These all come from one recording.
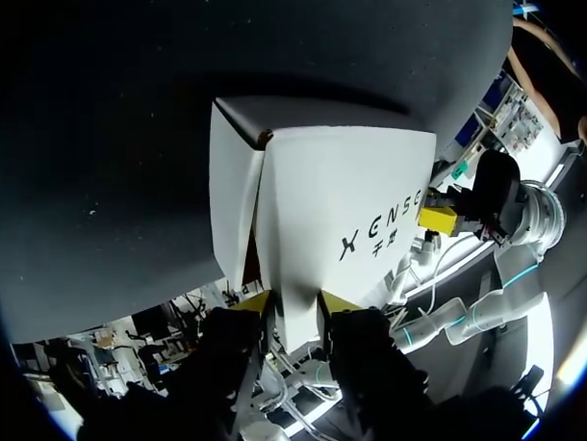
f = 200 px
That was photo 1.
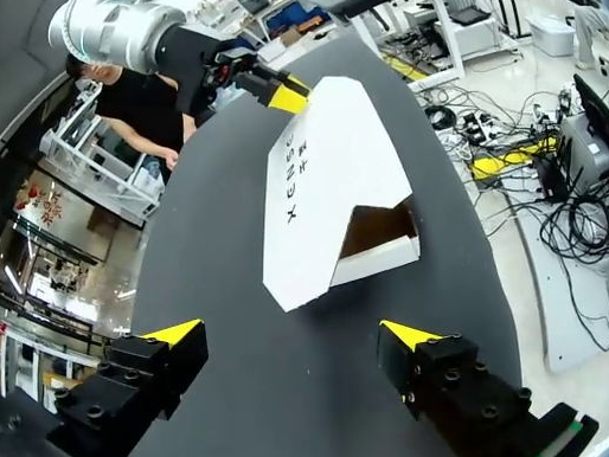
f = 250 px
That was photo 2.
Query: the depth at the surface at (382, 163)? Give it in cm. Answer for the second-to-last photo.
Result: 11.0 centimetres
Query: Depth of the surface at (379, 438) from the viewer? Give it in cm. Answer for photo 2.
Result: 14.4 centimetres
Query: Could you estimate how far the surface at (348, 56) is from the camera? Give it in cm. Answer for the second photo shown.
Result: 43.8 centimetres
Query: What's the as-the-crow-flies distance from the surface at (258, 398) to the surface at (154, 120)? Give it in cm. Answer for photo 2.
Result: 129.5 centimetres
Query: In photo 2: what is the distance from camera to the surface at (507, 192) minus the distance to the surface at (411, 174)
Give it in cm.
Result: 52.9 centimetres
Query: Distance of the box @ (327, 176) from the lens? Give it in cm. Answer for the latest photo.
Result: 18.6 centimetres
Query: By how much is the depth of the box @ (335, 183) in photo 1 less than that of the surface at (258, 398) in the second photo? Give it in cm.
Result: 12.7 centimetres
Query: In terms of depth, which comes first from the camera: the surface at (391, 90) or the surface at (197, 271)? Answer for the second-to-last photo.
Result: the surface at (391, 90)
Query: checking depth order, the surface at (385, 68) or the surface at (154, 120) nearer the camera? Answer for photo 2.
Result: the surface at (385, 68)
